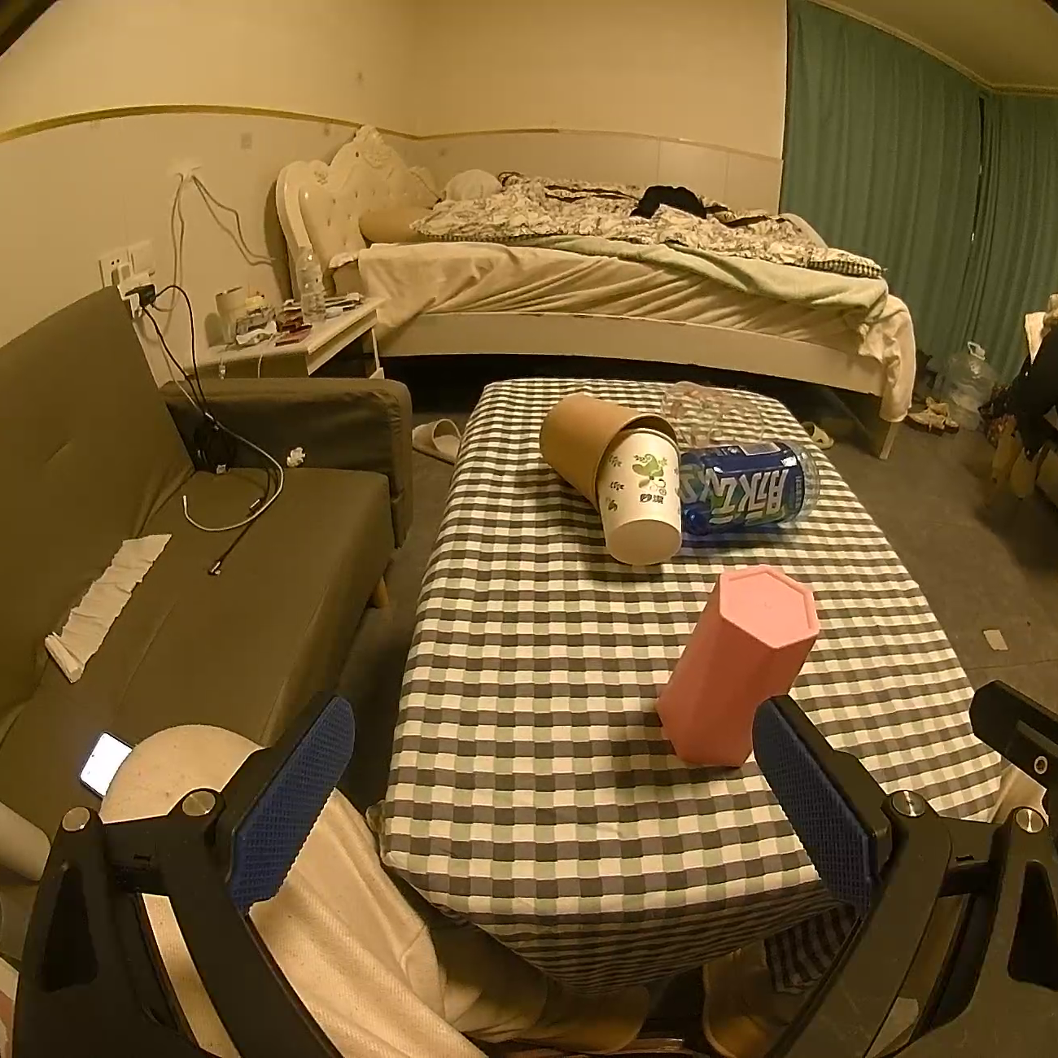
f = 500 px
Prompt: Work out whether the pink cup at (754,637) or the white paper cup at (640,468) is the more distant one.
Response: the white paper cup

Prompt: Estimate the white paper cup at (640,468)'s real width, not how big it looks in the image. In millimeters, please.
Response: approx. 57 millimeters

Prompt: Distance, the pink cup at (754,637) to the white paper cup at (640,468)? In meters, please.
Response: approx. 0.180 meters

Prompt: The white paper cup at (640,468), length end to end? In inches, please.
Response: approx. 3.9 inches

